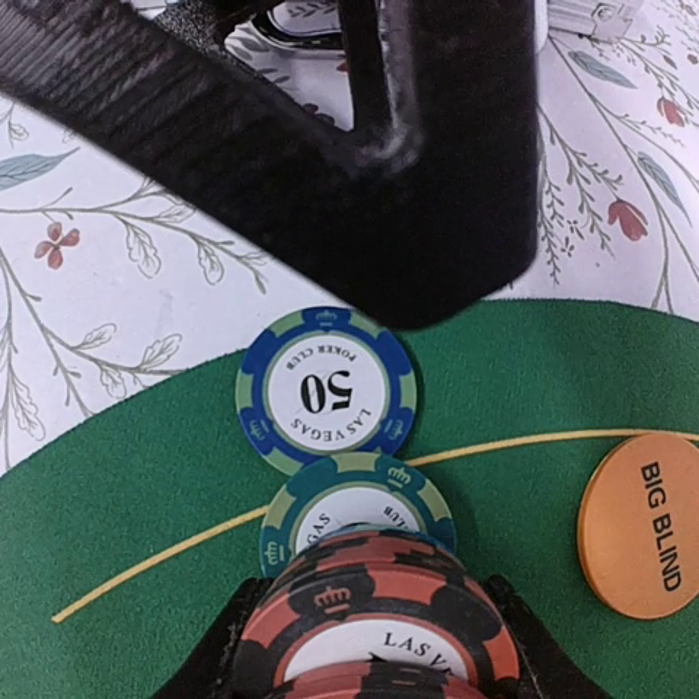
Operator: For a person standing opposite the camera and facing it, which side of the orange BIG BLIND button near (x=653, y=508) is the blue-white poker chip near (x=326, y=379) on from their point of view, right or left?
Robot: Right
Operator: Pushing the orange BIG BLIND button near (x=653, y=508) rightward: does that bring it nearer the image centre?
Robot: No
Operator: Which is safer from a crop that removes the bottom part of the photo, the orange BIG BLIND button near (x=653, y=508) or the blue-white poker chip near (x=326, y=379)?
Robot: The blue-white poker chip
